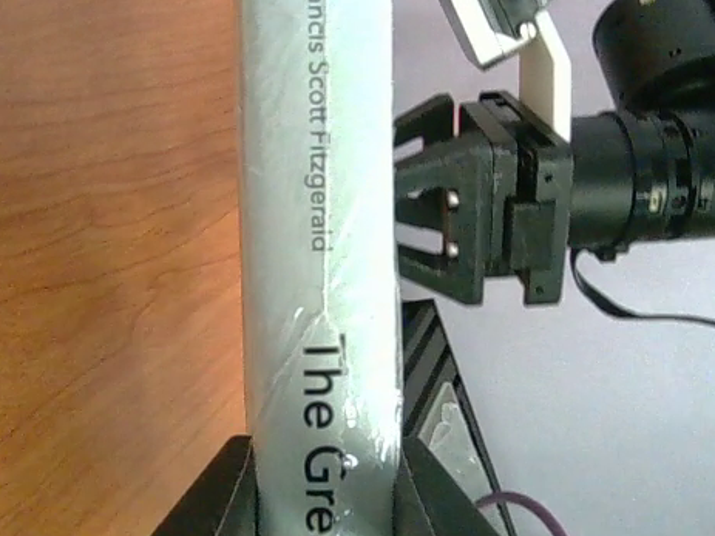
**Question:** Is point (42, 431) less than 40 cm out from the lens?
(A) Yes (B) No
**Answer:** (A) Yes

**Question:** Quick one: point (153, 162) nearer the lens than point (348, 495)?
(A) Yes (B) No
**Answer:** (B) No

**Question:** What's the camera depth reading for point (383, 132)?
(A) 8.4 cm (B) 31.8 cm (C) 4.3 cm (D) 16.3 cm
**Answer:** (A) 8.4 cm

**Question:** I'm trying to figure out if point (8, 280) or point (355, 116) is closer to the camera. Which?
(A) point (8, 280) (B) point (355, 116)
**Answer:** (B) point (355, 116)

